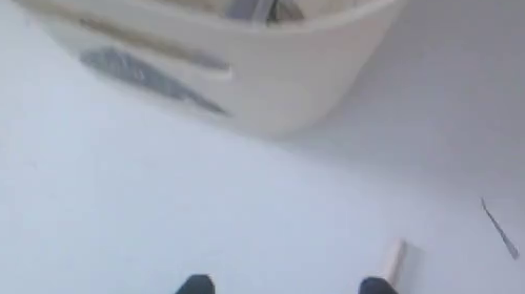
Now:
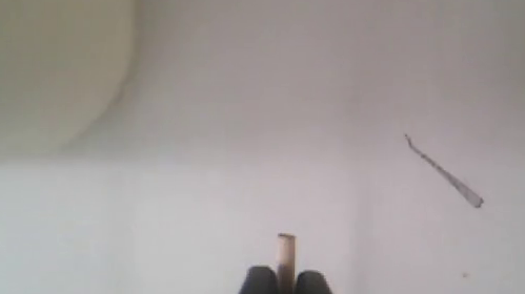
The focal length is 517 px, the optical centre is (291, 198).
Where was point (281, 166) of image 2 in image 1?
[402, 201]
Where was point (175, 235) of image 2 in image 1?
[320, 218]
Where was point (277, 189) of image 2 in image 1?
[395, 214]
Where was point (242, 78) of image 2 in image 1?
[397, 138]
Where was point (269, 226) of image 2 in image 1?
[382, 235]
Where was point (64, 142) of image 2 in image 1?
[275, 137]
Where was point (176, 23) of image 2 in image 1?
[368, 91]
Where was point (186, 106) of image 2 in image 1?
[356, 142]
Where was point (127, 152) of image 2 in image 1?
[310, 157]
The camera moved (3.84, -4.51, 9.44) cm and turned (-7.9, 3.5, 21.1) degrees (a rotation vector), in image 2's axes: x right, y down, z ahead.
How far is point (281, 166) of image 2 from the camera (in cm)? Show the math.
In image 1: (402, 201)
Lens distortion: small
Corrected for the turn = (402, 201) rotated by (7.9, -3.5, -21.1) degrees = (352, 97)
Parallax in x = 352 − 281 = 71 px
Pixels from centre = 352 − 291 = 61 px
Depth = (focal length × move right − pixels from centre × move ahead) / parallax = (517 × 3.84 − 61 × 9.44) / 71 = (1985.28 − 575.84) / 71 = 1409.44 / 71 = 19.9 cm
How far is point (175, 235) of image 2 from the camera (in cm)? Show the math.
In image 1: (320, 218)
Lens distortion: small
Corrected for the turn = (320, 218) rotated by (7.9, -3.5, -21.1) degrees = (281, 142)
Parallax in x = 281 − 175 = 106 px
Pixels from centre = 281 − 291 = -10 px
Depth = (focal length × move right − pixels from centre × move ahead) / parallax = (517 × 3.84 − (-10) × 9.44) / 106 = (1985.28 − (-94.4)) / 106 = 2079.68 / 106 = 19.6 cm
